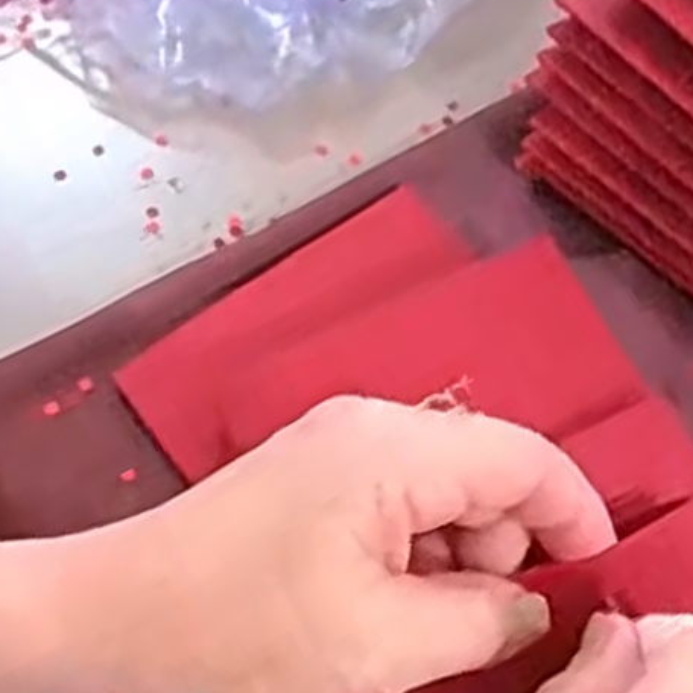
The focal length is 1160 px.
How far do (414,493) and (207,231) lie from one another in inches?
8.36

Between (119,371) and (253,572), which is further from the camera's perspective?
(119,371)

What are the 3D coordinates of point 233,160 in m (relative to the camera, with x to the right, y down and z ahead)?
(-0.046, -0.076, 0.465)

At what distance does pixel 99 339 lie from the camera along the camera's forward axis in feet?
1.35

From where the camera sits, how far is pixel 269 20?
45.2 cm

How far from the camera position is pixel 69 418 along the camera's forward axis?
40.8cm

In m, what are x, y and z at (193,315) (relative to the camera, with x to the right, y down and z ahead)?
(-0.057, -0.012, 0.422)

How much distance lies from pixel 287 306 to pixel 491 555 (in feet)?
0.54

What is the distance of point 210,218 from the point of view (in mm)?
451

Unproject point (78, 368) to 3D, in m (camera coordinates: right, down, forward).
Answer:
(-0.097, 0.008, 0.409)

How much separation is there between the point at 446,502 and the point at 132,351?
182 millimetres

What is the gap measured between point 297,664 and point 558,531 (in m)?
0.07

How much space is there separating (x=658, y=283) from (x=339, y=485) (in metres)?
0.24

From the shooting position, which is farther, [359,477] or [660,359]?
[660,359]

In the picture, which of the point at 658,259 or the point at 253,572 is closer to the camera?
the point at 253,572

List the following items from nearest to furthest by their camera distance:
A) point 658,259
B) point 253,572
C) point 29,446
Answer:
1. point 253,572
2. point 29,446
3. point 658,259

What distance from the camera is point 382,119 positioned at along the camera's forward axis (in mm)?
481

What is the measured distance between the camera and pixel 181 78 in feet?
1.55

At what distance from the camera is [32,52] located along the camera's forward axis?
483mm

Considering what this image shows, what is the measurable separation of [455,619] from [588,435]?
0.15 meters

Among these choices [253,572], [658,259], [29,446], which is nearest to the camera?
[253,572]

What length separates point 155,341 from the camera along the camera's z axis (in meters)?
0.42

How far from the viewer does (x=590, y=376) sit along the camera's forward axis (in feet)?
1.35
